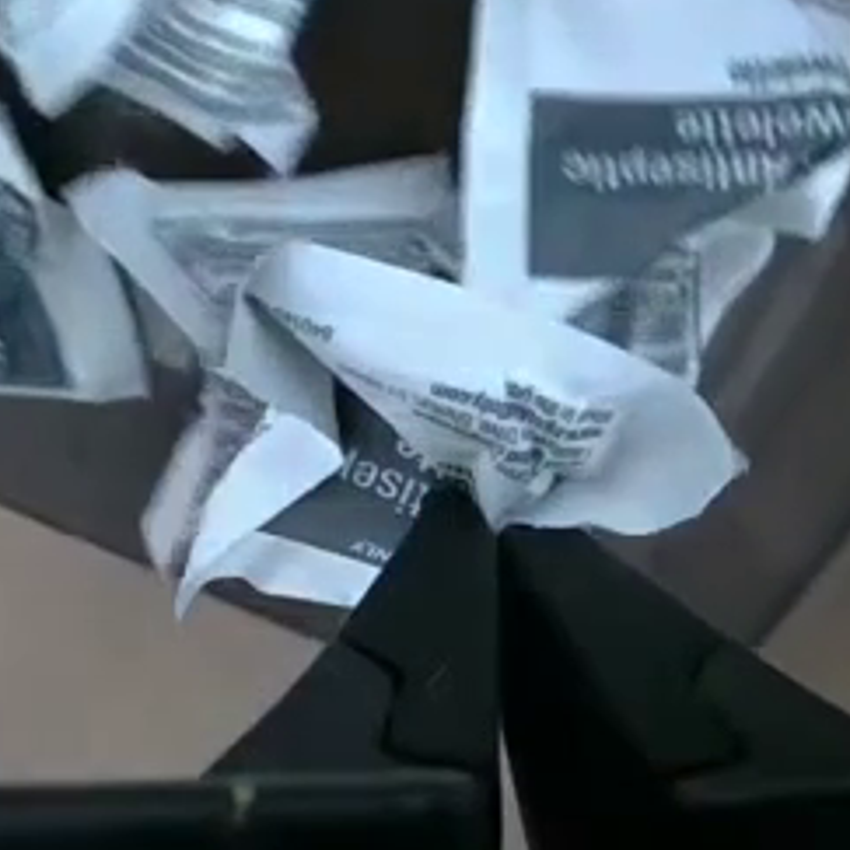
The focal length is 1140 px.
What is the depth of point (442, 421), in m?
0.11
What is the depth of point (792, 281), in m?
0.14
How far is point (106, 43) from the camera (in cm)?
10.8
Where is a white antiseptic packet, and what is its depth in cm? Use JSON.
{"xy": [666, 75], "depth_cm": 11.1}
